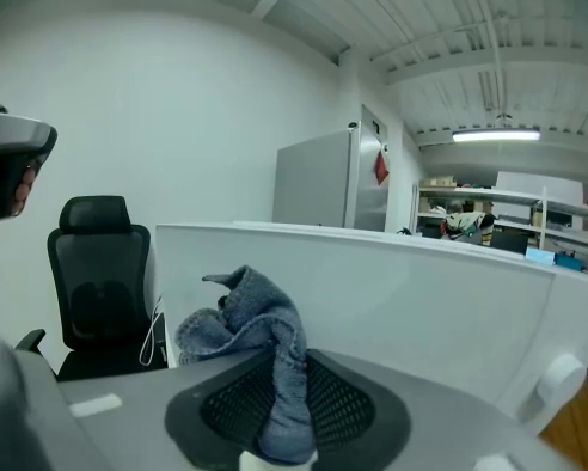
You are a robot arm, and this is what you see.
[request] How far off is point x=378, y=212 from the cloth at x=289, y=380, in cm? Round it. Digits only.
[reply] 104
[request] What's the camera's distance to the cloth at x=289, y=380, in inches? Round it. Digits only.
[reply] 3
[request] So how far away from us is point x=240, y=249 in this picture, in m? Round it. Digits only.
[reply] 0.13
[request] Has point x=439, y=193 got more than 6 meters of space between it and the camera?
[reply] no
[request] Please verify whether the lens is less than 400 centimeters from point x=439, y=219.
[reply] yes
